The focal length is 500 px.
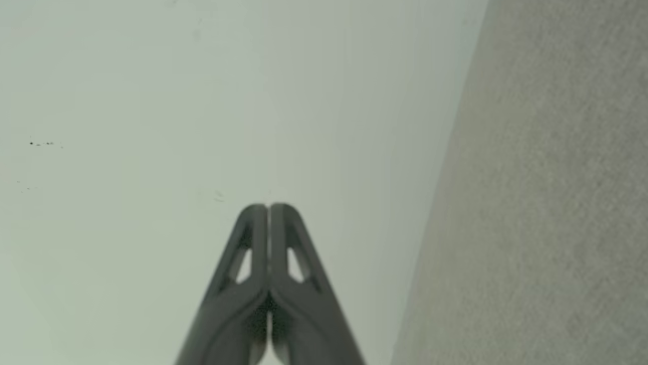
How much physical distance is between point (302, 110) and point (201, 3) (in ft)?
0.610

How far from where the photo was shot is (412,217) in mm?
777

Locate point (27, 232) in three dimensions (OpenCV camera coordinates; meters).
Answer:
(-0.480, 0.081, 0.741)

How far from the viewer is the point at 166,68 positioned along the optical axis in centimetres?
60.8

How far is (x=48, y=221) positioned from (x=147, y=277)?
0.186 metres

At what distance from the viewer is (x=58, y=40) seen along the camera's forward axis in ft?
1.889

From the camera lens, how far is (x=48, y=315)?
0.809 meters

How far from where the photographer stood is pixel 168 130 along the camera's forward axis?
25.92 inches

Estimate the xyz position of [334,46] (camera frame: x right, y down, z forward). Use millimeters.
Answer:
(11, -167, 610)

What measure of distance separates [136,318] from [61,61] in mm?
492

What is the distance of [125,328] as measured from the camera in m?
0.859

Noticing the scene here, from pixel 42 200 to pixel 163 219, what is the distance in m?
0.187

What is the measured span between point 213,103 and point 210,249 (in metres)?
0.265

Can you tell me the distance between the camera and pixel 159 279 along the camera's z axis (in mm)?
821

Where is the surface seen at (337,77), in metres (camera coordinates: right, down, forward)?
(0.015, -0.134, 0.634)

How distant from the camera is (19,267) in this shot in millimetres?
772

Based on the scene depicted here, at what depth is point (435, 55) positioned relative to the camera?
2.067ft

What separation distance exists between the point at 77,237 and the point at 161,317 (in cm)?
22.3
